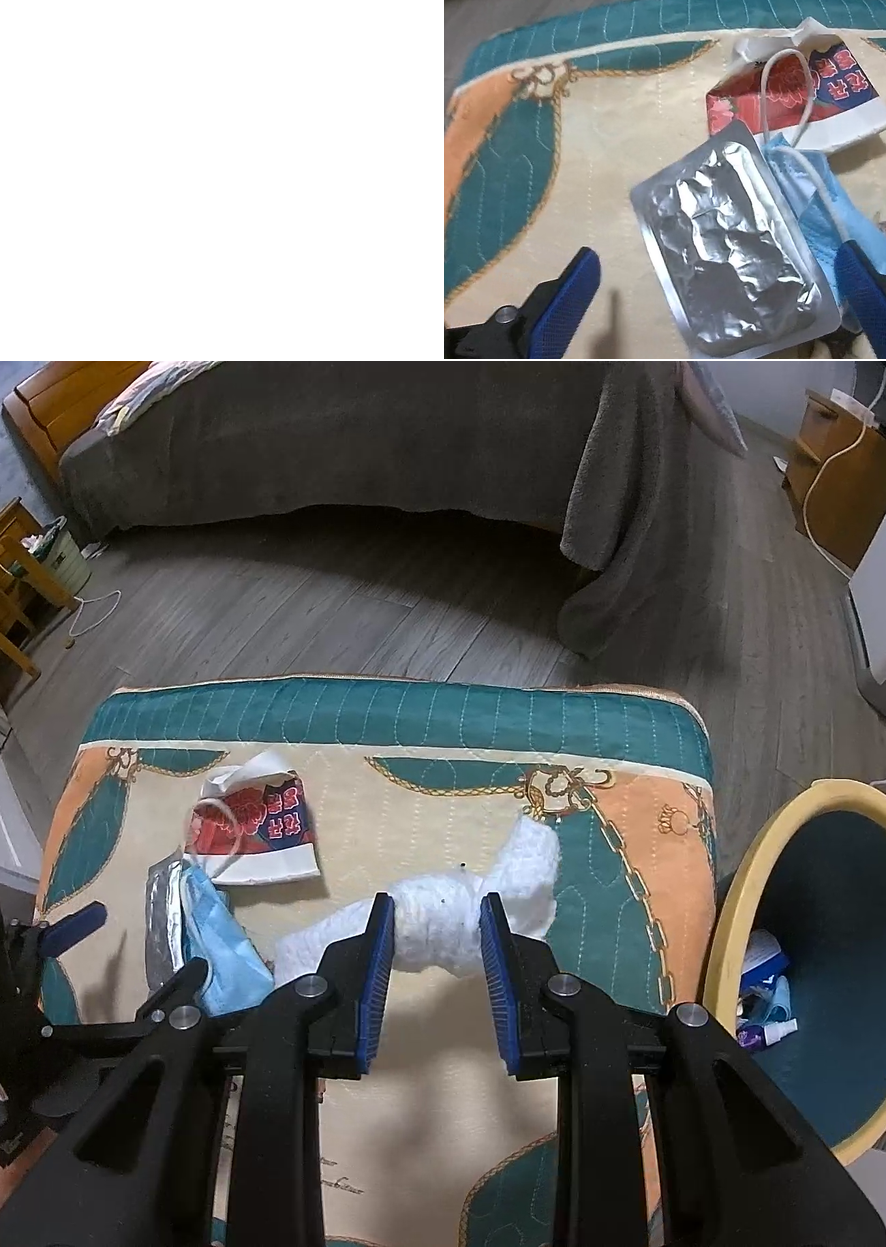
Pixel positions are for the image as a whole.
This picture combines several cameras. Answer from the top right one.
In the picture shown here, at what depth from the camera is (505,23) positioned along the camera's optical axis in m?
0.602

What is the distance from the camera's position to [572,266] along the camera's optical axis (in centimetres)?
10.4

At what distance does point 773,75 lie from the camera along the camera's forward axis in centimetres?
13.9

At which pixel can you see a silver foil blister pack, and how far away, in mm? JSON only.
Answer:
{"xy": [733, 259], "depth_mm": 110}

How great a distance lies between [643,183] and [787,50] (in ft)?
0.309

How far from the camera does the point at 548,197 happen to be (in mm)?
161

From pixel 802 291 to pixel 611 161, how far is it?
0.366 feet

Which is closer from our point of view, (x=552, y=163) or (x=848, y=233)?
(x=848, y=233)

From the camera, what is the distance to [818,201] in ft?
0.341

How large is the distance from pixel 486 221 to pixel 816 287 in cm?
17.2

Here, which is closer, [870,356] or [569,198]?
[870,356]

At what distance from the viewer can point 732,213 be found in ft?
0.372

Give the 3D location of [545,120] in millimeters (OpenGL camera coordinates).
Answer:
(-73, 34, -175)

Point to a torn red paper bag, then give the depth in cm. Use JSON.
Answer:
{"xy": [793, 93], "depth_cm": 13.8}

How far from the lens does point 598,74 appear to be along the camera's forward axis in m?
0.178

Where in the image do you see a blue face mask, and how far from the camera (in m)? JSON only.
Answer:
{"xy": [824, 213], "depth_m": 0.102}

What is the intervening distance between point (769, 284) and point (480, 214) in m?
0.161

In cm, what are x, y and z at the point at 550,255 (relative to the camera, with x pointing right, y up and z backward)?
(-6.0, -3.9, -14.9)

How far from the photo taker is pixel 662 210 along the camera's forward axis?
13.6 cm
